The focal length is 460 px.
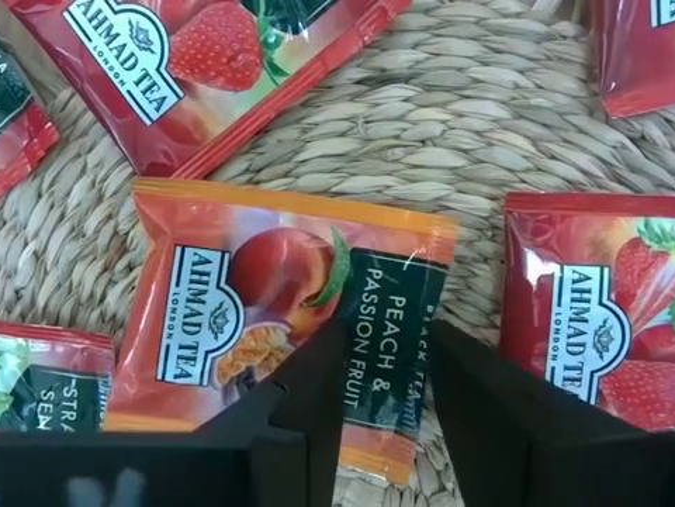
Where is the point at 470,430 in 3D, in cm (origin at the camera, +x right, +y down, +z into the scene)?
(2.3, 3.1, 7.9)

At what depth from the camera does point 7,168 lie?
11.6cm

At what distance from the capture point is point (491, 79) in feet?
0.340

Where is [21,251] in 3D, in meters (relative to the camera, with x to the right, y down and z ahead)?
(-0.083, -0.001, 0.120)

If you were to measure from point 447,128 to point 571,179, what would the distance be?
0.099 ft

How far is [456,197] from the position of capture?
10.7cm

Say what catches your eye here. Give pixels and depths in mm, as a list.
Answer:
- orange peach tea sachet [279, 304]: 106 mm

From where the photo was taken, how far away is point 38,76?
0.115 metres

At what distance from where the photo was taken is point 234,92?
0.350 feet

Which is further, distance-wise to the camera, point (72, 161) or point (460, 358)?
point (72, 161)

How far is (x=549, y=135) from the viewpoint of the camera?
0.338ft

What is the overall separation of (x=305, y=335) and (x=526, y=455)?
5.7 cm

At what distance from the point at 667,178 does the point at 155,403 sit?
0.427 ft

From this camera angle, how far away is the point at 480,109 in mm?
105

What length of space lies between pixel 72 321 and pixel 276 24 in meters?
0.091

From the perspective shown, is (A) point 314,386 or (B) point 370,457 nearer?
(A) point 314,386

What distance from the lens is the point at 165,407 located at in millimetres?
111
